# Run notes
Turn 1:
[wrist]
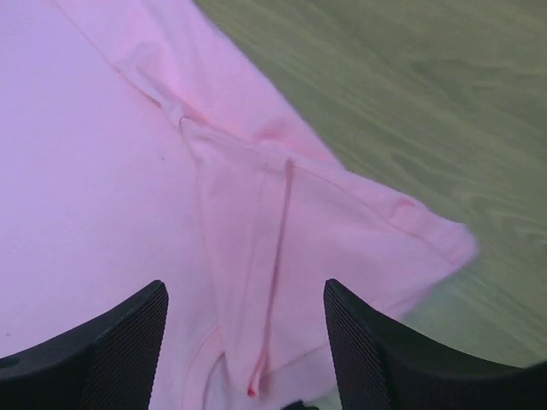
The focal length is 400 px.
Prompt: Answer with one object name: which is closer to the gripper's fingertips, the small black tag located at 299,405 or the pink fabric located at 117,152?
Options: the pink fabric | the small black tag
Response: the small black tag

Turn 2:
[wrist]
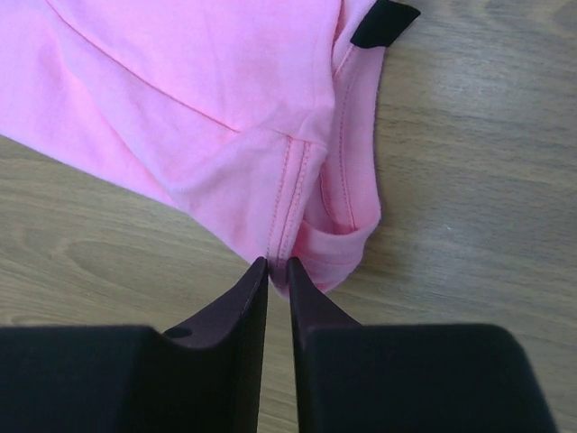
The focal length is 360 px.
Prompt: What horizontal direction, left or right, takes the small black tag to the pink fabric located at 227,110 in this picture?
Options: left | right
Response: left

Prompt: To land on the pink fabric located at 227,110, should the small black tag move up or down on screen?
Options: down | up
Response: down

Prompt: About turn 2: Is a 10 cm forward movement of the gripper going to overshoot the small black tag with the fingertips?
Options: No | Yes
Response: Yes

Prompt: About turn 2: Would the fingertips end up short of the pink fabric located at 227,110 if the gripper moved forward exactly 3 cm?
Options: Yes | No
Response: Yes

